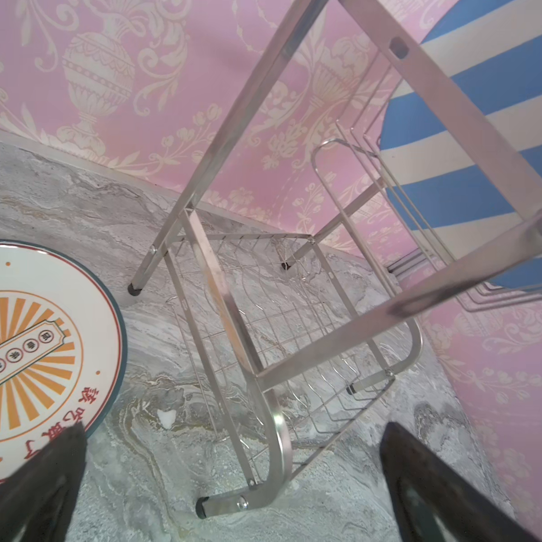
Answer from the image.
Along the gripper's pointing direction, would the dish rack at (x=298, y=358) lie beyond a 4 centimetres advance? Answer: yep
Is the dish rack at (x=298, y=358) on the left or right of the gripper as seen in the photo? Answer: right
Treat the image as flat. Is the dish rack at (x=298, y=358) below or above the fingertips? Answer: above
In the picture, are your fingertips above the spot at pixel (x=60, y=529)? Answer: yep
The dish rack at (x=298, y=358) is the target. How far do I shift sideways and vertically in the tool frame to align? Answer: 4.1 centimetres to the right, 4.7 centimetres down
